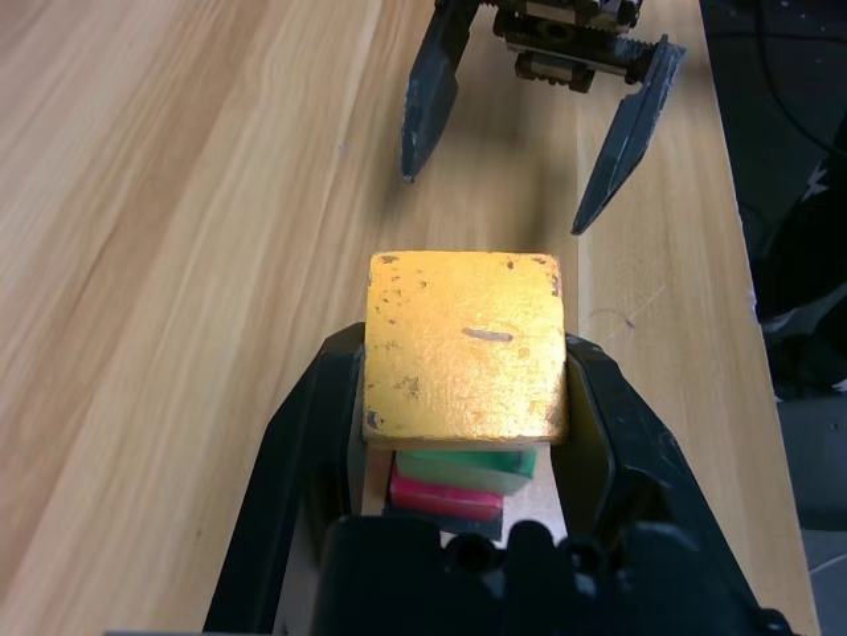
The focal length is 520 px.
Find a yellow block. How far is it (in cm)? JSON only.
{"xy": [463, 325], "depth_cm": 10.8}
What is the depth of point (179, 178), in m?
0.28
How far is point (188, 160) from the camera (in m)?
0.29
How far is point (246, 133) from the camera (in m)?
0.30
